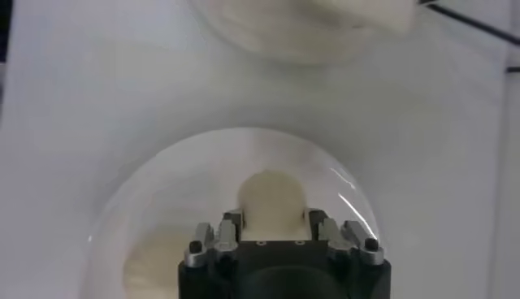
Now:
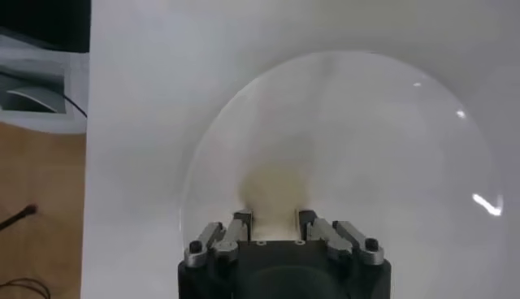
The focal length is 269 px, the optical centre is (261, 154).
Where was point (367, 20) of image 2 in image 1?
[278, 94]
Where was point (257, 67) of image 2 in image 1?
[173, 132]
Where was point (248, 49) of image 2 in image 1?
[165, 114]
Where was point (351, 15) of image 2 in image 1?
[264, 89]
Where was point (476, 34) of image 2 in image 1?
[373, 112]
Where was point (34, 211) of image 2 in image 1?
out of view
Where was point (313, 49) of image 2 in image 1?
[226, 118]
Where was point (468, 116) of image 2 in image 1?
[359, 186]
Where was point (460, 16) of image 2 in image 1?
[360, 95]
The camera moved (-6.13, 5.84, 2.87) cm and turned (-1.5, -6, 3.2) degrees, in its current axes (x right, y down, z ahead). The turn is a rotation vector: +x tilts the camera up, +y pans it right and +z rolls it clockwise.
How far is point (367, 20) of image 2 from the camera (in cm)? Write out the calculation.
Match in image 1: (278, 94)
Lens distortion: small
Without the rotation = (278, 94) rotated by (1.5, 6, -3.2) degrees = (303, 84)
Shift in x = 303 - 367 = -64 px
Pixels from centre = 303 - 261 = 42 px
Depth = (focal length * move right - pixels from centre * move ahead) / shift = (269 * (-6.13) - 42 * 2.87) / (-64) = (-1648.97 - 120.54) / (-64) = -1769.51 / (-64) = 27.6 cm
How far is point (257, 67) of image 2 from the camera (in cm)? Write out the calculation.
Match in image 1: (173, 132)
Lens distortion: small
Without the rotation = (173, 132) rotated by (1.5, 6, -3.2) degrees = (202, 130)
Shift in y = 130 - 67 = 63 px
Pixels from centre = 130 - 154 = -24 px
Depth = (focal length * move down - pixels from centre * move ahead) / shift = (269 * 5.84 - (-24) * 2.87) / 63 = (1570.96 - (-68.88)) / 63 = 1639.84 / 63 = 26.0 cm
